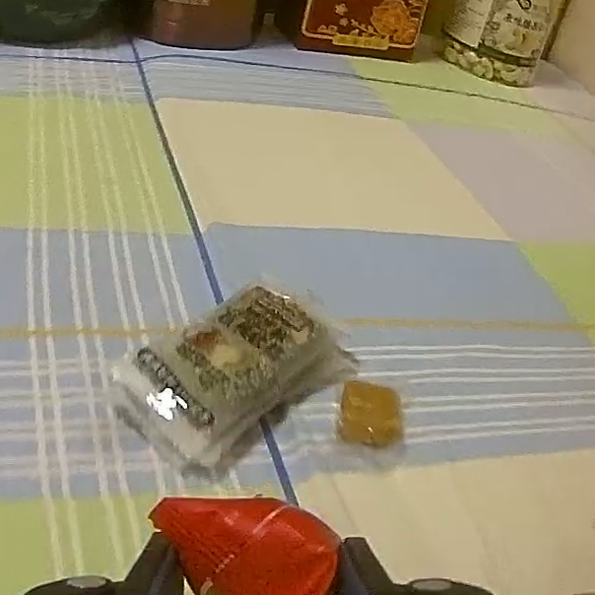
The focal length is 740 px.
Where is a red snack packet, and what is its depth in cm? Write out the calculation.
Location: (251, 552)
Edge pixels: (196, 594), (318, 520)
Apparent span = sqrt((318 - 196)**2 + (594 - 520)**2) = 143 px
Real span ~ 2.9 cm
Distance = focal length * real span / apparent span = 740 * 2.9 / 143 = 15.0 cm
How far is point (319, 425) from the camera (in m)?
0.257
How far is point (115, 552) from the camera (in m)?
0.204
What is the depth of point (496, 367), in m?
0.302
